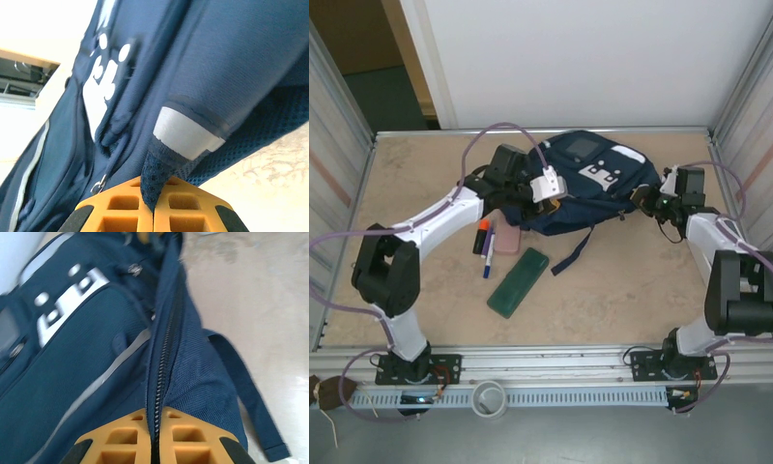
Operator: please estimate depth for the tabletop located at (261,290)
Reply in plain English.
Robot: I'd say 30.3 centimeters.
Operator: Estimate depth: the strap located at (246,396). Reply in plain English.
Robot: Around 22.1 centimeters.
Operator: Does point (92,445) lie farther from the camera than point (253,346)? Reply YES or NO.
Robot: NO
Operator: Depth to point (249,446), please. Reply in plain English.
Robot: About 21.7 centimeters from the camera.
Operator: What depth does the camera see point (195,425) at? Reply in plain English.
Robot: Estimated at 7.1 centimeters.
